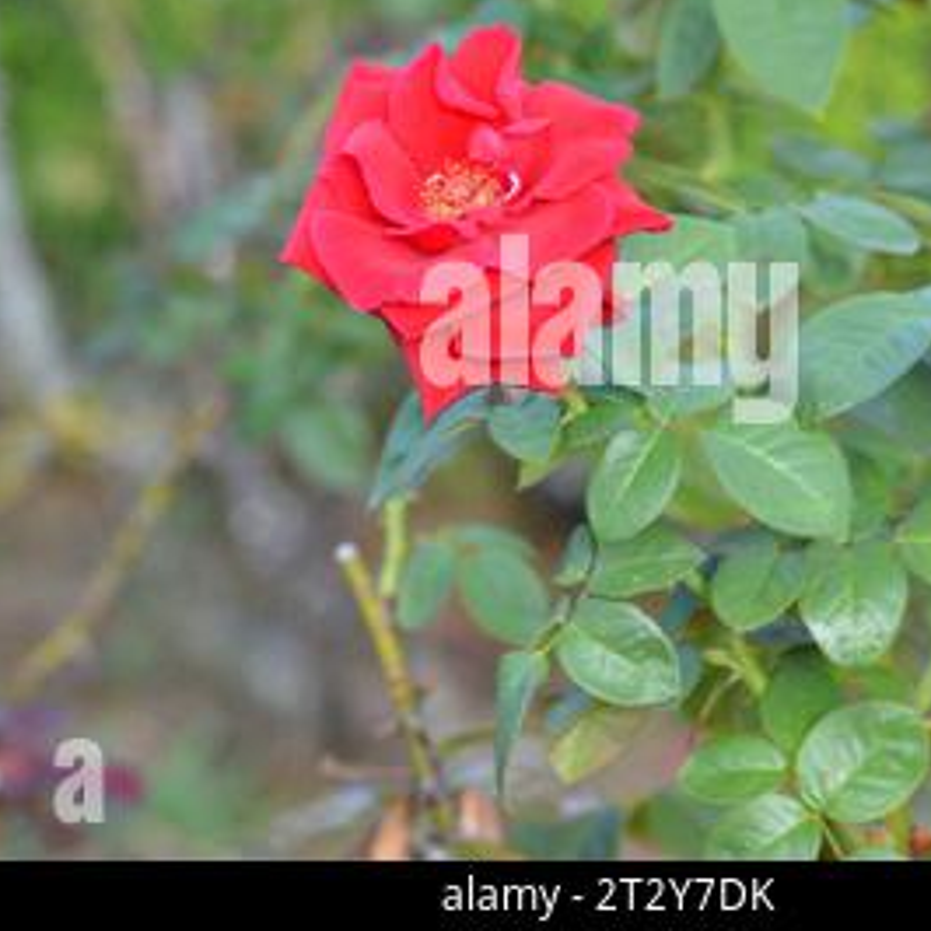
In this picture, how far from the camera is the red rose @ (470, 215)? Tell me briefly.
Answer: Estimated at 881 mm.
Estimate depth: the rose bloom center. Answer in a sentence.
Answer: I'd estimate 913 mm.
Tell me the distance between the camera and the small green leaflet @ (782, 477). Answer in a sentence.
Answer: It's about 883 mm away.
